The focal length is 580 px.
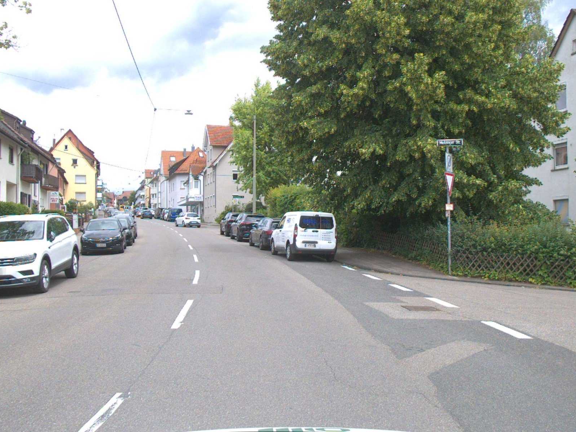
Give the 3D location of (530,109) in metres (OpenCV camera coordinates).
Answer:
(8.96, -3.75, 21.67)

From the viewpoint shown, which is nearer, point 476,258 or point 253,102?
point 476,258

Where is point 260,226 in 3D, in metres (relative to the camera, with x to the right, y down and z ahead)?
(-1.38, 0.51, 28.47)

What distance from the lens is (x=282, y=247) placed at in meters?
23.2

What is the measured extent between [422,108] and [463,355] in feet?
45.8

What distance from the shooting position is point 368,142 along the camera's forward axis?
2065cm

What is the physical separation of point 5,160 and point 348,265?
93.8 feet

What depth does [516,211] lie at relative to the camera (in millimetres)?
19992

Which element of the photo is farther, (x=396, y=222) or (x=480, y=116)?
(x=396, y=222)

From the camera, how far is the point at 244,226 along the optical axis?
108 ft

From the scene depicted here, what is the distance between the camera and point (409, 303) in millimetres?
11363

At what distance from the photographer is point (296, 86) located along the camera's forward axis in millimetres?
23816

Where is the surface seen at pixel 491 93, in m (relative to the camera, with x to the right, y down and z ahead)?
(7.14, -4.12, 20.57)

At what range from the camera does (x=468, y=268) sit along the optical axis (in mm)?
18530

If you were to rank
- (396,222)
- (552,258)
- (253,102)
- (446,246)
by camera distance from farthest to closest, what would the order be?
(253,102), (396,222), (446,246), (552,258)

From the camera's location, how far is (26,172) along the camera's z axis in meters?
44.2

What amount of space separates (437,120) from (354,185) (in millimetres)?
4533

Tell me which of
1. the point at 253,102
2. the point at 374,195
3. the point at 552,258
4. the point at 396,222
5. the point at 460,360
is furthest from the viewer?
the point at 253,102

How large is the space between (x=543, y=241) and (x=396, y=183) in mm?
5295

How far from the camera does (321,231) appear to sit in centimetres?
2146

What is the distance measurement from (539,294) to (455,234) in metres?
5.25

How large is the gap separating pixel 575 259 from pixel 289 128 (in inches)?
468

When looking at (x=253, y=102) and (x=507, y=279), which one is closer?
(x=507, y=279)
